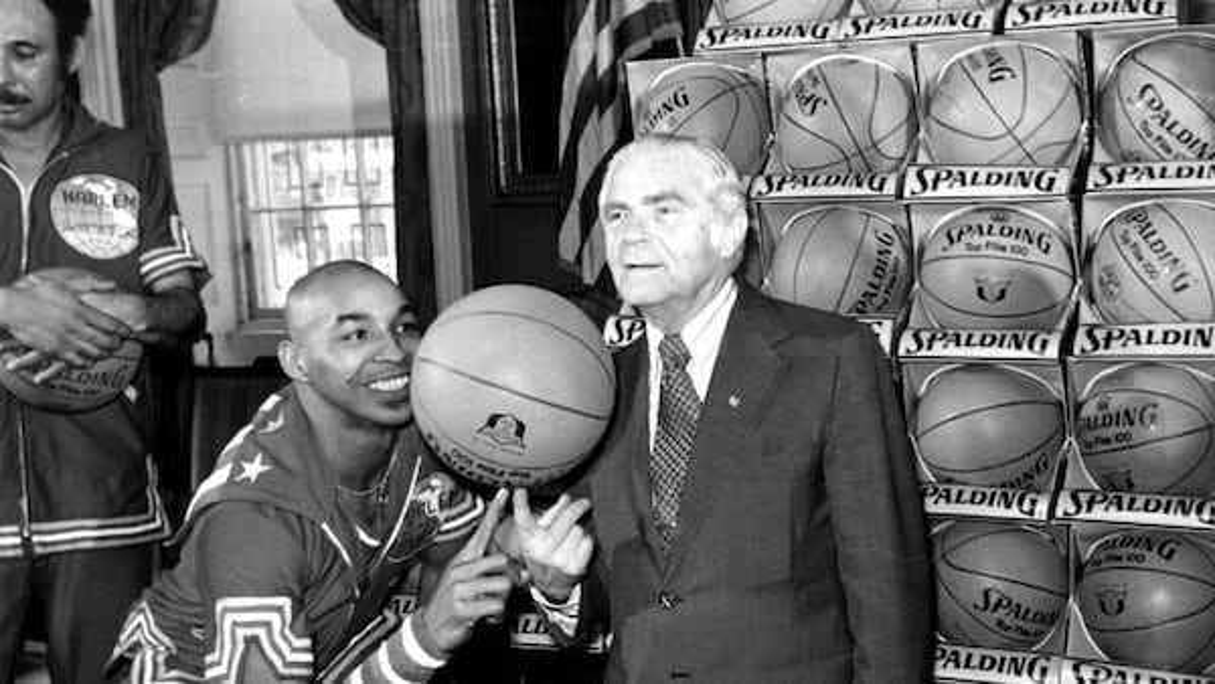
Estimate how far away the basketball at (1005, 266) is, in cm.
334.2
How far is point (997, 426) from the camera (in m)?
3.383
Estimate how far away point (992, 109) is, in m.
3.330
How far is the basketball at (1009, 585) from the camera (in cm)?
342.4
